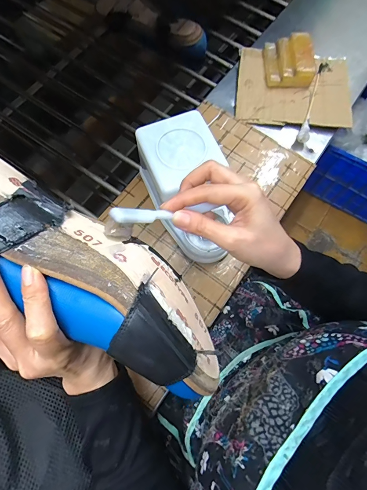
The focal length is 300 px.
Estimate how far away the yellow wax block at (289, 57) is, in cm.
56.0
